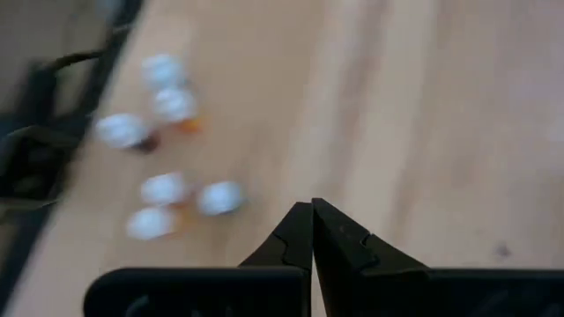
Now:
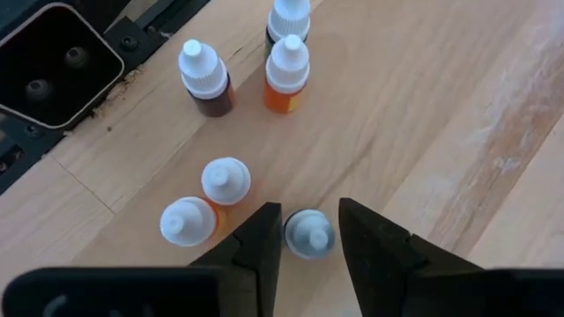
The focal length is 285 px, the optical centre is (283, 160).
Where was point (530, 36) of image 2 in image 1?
[352, 12]
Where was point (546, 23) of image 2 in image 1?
out of view
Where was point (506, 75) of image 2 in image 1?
[344, 45]
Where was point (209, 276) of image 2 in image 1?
on the gripper
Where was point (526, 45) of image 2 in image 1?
[351, 19]
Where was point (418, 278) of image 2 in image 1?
on the gripper
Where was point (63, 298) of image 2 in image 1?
on the gripper
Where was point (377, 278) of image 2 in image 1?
on the gripper
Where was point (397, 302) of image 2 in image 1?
on the gripper
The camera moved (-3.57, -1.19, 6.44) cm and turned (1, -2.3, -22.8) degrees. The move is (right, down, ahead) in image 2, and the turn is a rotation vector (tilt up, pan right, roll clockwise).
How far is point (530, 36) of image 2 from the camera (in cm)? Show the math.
Same point in image 1: (352, 12)
Lens distortion: small
Without the rotation = (352, 12) rotated by (-1, 2.3, 22.8) degrees = (415, 57)
Parallax in x = 415 - 530 = -115 px
Pixels from centre = 415 - 283 = 132 px
Depth = (focal length · move right - pixels from centre · move ahead) / parallax = (285 · (-3.57) - 132 · 6.44) / (-115) = (-1017.45 - 850.08) / (-115) = -1867.53 / (-115) = 16.2 cm
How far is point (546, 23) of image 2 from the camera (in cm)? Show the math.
Same point in image 1: out of view, so can't triangulate
Estimated depth ≈ 16.2 cm
